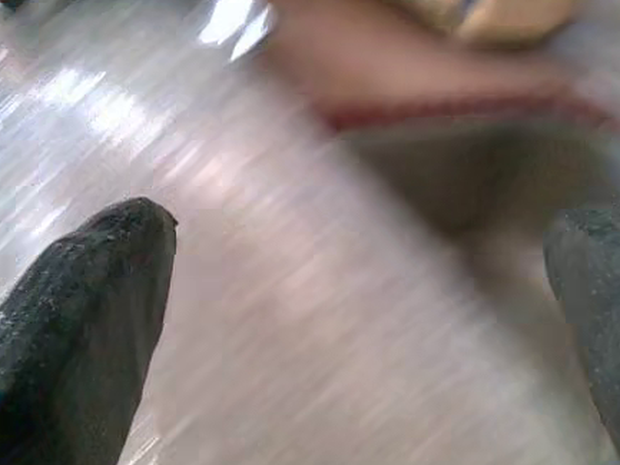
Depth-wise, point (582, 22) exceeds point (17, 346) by 460 mm.
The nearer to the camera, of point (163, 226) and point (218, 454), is point (163, 226).
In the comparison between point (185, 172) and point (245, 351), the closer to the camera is point (245, 351).
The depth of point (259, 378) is 154 mm.
